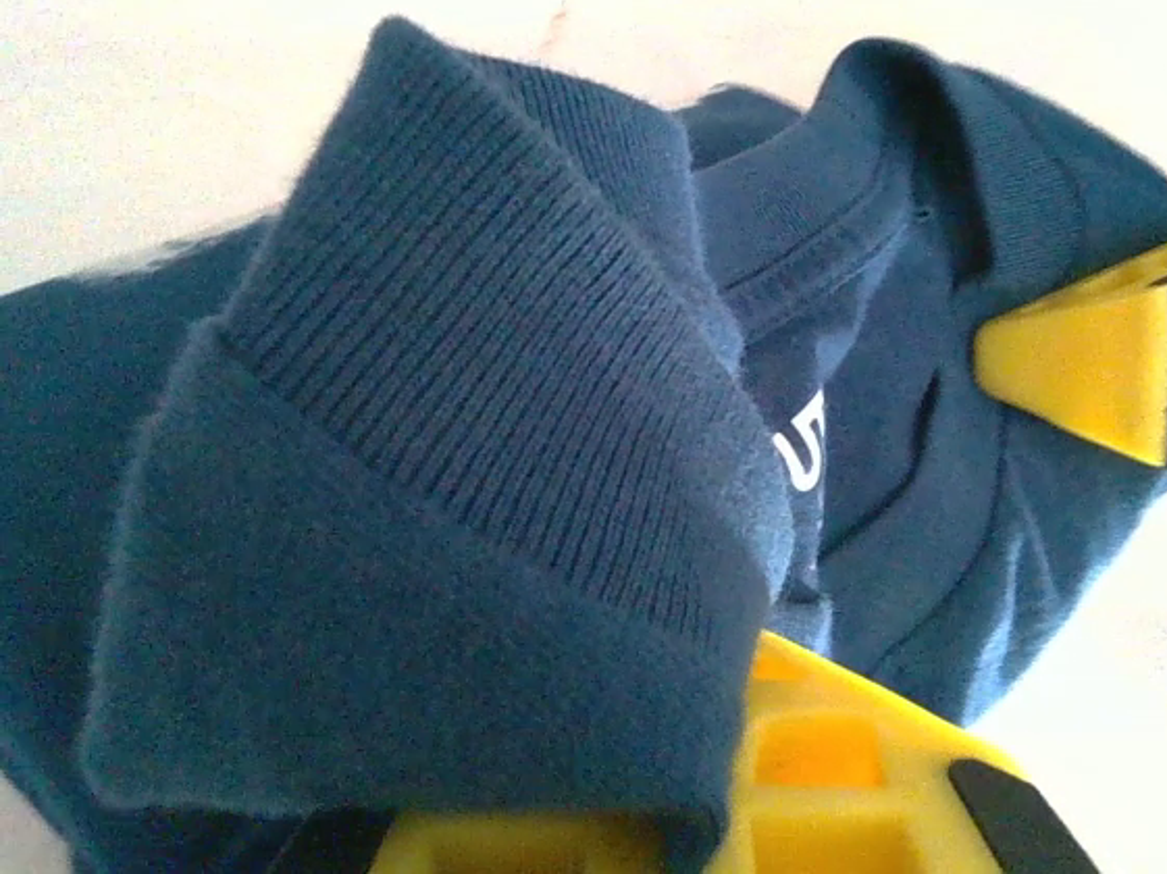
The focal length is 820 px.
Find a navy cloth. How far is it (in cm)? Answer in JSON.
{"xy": [548, 406], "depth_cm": 6.2}
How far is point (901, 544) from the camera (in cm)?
15.8
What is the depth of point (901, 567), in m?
0.158
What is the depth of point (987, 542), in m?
0.168
